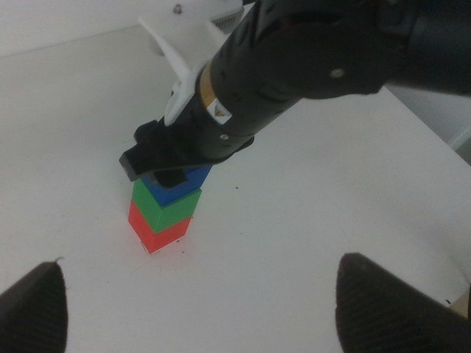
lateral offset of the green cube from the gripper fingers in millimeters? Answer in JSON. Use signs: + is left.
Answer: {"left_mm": 20}
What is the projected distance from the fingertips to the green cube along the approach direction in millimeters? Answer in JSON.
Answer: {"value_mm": 312}
